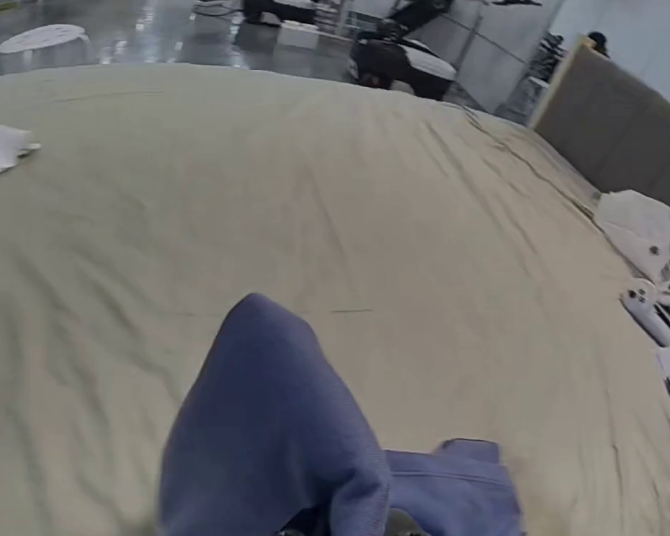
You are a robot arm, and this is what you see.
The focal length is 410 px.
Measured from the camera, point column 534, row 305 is 19.6 inches away.
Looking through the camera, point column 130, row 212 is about 16.4 inches away.
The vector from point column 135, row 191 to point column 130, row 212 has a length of 1.7 inches.
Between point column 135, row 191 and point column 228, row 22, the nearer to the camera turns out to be point column 135, row 191.
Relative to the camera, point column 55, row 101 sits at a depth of 23.4 inches.
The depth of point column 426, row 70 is 96.5 inches.
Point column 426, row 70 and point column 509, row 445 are 102.8 inches apart.
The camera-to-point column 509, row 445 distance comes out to 13.1 inches.
